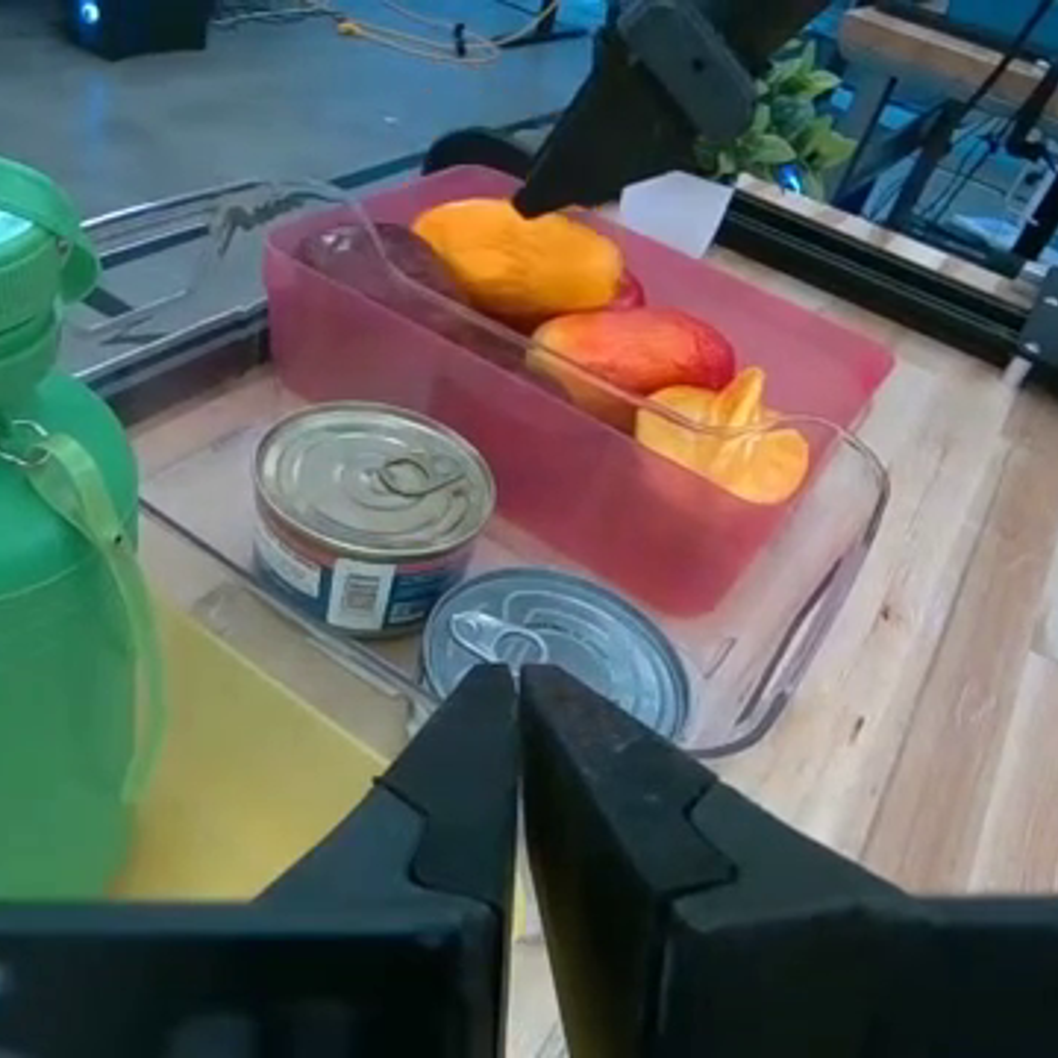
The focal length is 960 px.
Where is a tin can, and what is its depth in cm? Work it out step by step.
Position in the image: (377, 489)
Endpoints: (256, 466), (465, 561)
Apparent size = sqrt((465 - 256)^2 + (561 - 466)^2) = 230 px
Actual size ≈ 7.9 cm
Distance = focal length * actual size / apparent size = 960 * 7.9 / 230 = 33.0 cm
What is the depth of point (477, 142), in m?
0.65
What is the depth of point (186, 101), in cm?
322.6
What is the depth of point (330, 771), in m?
0.24
